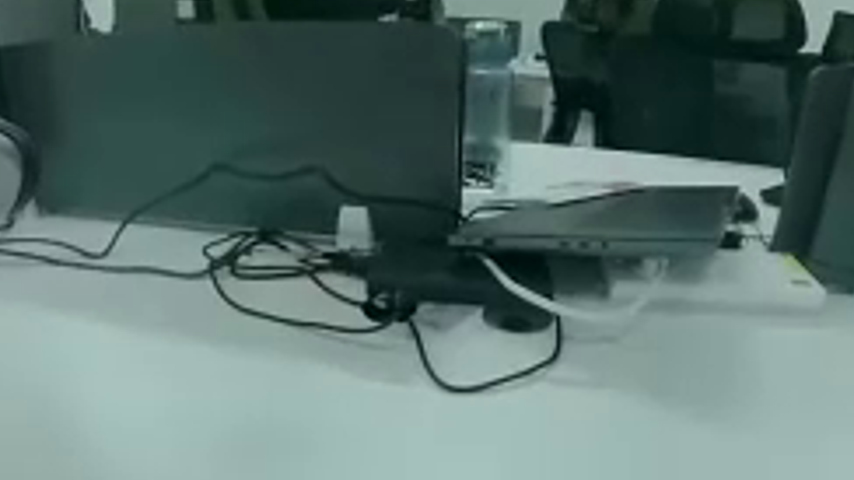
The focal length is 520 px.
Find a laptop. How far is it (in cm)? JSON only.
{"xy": [694, 232], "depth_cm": 43.5}
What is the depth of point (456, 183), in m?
0.565
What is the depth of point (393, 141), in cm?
54.5
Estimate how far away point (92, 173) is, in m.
0.597
